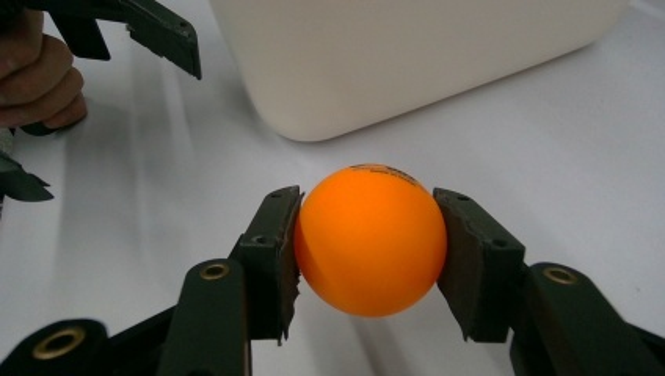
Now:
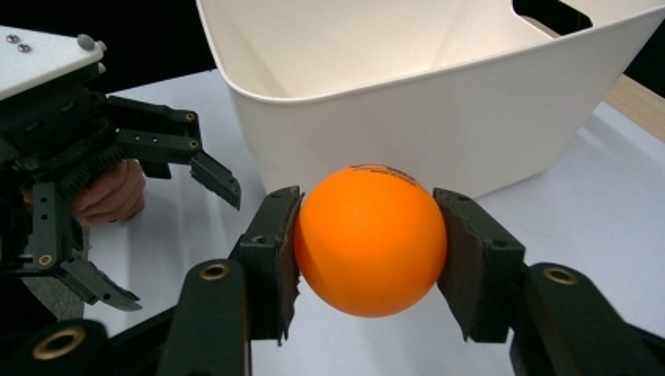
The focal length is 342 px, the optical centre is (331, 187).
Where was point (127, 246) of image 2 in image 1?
[64, 160]
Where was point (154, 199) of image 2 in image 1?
[100, 107]
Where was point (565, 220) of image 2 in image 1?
[634, 93]
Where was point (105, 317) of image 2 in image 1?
[28, 242]
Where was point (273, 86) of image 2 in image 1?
out of view
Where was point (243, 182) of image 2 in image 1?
[215, 81]
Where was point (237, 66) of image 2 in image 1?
out of view
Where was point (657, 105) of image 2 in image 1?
out of view
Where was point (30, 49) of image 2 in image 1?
out of view
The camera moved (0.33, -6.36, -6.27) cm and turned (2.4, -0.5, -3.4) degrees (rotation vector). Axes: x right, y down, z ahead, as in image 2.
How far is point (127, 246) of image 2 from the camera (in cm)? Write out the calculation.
In image 1: (64, 160)
Lens distortion: small
With the camera's turn undone = (64, 160) rotated by (-2.4, 0.5, 3.4) degrees = (71, 159)
Parallax in y = 159 - 246 = -87 px
Pixels from centre = 159 - 187 = -28 px
Depth = (focal length * move down - pixels from centre * move ahead) / parallax = (342 * (-6.36) - (-28) * (-6.27)) / (-87) = (-2175.12 - 175.56) / (-87) = -2350.68 / (-87) = 27.0 cm
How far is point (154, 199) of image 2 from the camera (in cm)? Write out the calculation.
In image 1: (100, 107)
Lens distortion: small
With the camera's turn undone = (100, 107) rotated by (-2.4, 0.5, 3.4) degrees = (111, 109)
Parallax in y = 109 - 199 = -90 px
Pixels from centre = 109 - 187 = -78 px
Depth = (focal length * move down - pixels from centre * move ahead) / parallax = (342 * (-6.36) - (-78) * (-6.27)) / (-90) = (-2175.12 - 489.06) / (-90) = -2664.18 / (-90) = 29.6 cm
